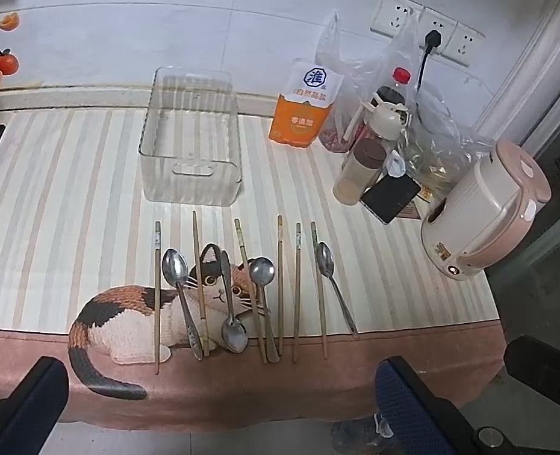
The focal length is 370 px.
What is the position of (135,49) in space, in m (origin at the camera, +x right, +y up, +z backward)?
(-0.257, 0.341, -0.598)

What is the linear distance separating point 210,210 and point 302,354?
0.880 feet

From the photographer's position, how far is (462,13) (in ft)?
1.954

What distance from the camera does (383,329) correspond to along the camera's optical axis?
551mm

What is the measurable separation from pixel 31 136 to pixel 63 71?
0.147 m

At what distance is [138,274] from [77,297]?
94mm

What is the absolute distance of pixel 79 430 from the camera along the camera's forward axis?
935mm

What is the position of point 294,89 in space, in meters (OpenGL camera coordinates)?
(0.033, 0.252, -0.645)

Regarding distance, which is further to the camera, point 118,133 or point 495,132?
point 495,132

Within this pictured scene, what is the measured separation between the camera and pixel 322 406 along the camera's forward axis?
527mm

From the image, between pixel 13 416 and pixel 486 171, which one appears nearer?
pixel 13 416

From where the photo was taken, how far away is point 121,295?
46.3 cm

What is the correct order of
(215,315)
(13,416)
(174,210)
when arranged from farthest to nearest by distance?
(174,210) > (215,315) > (13,416)

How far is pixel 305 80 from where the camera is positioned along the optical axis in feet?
2.072

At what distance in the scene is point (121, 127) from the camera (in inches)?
25.38

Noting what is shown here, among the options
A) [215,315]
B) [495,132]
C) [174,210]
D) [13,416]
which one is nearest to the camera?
[13,416]

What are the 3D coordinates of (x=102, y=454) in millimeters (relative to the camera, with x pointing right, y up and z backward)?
(-547, -731, -915)

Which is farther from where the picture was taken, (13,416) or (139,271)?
(139,271)

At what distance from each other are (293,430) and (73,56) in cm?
127.0

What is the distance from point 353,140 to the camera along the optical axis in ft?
2.380

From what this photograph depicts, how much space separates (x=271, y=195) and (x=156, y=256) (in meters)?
0.231

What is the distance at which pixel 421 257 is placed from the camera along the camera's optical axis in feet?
2.184

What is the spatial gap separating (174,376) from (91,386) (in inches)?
4.26
